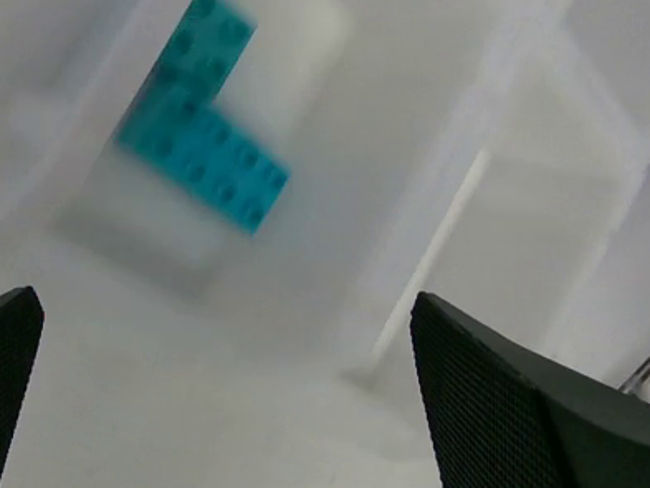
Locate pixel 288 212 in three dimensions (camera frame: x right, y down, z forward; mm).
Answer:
(-15, -13, 261)

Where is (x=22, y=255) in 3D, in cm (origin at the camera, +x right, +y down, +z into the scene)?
(-8.9, 0.4, 18.2)

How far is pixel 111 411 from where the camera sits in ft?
0.85

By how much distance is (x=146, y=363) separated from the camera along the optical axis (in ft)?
0.87

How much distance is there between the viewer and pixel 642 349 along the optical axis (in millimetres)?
537

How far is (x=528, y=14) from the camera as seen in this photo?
0.23 metres

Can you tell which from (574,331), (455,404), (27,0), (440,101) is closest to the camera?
(455,404)

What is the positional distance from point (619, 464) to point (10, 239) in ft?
0.48

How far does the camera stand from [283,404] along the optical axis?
0.874 feet

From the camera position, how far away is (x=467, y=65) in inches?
9.09

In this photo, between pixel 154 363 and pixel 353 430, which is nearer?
pixel 154 363

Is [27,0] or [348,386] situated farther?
[348,386]

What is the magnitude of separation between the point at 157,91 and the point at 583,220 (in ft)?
0.67

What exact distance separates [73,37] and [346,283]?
0.418ft

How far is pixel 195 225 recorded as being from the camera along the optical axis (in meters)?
0.26

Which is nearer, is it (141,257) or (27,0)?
(27,0)

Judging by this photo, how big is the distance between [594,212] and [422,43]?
122 millimetres

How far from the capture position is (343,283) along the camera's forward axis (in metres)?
0.23

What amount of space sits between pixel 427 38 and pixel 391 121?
0.03 meters

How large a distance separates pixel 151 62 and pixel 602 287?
40.0 cm

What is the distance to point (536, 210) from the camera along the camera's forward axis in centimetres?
33.0

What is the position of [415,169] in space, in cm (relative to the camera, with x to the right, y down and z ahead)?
(3.1, -2.6, 22.7)

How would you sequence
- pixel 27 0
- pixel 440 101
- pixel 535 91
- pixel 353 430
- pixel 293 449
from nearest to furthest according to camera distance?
pixel 27 0 → pixel 440 101 → pixel 535 91 → pixel 353 430 → pixel 293 449
